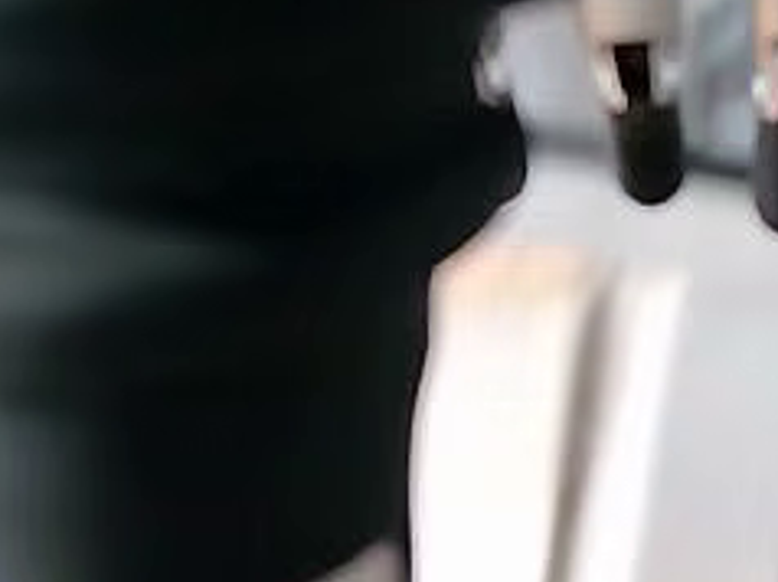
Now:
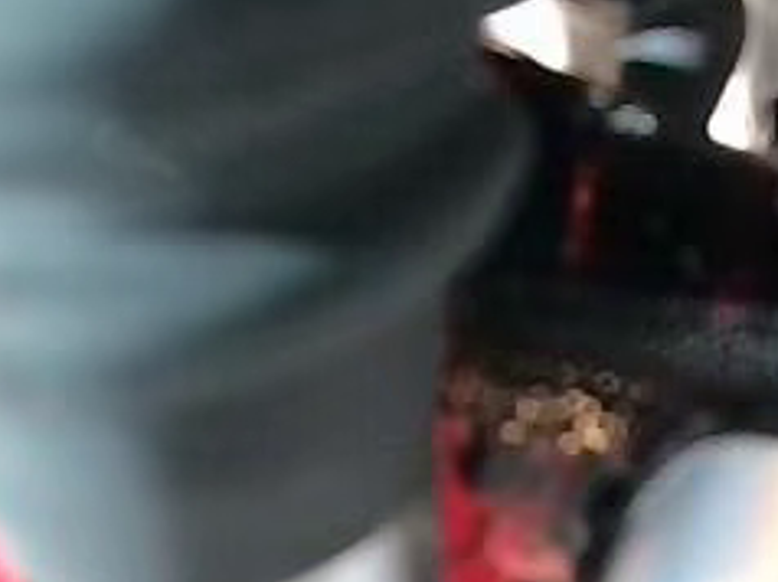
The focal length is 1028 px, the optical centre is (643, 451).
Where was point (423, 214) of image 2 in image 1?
on the gripper
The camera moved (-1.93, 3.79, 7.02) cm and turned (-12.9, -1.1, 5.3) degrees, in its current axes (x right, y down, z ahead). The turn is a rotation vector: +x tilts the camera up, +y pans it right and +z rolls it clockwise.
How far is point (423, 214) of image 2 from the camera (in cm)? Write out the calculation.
Same point in image 1: it moves with the camera, so can't triangulate
Depth ≈ 6.4 cm
